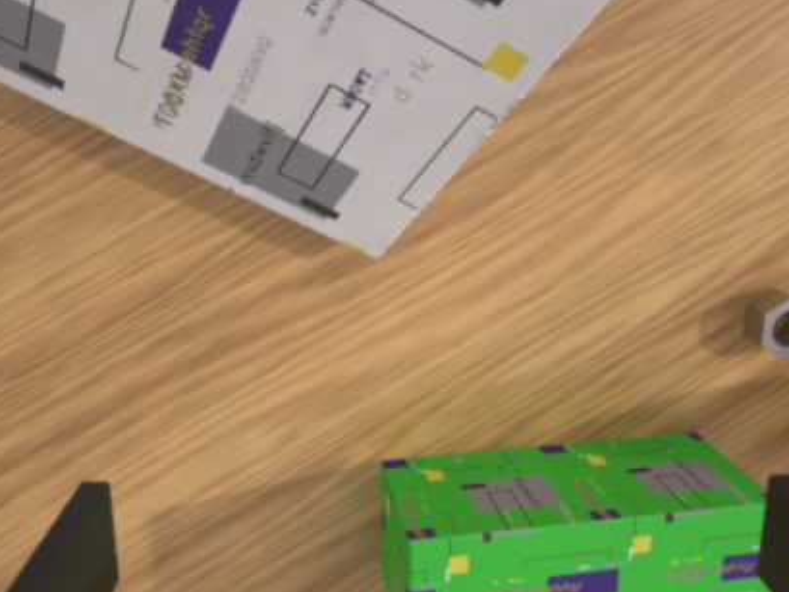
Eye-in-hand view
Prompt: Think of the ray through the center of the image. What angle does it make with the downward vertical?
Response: About 21 deg

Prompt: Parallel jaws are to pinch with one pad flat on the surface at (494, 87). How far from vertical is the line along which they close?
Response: About 40 deg

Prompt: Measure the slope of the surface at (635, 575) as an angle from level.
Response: About 0 deg

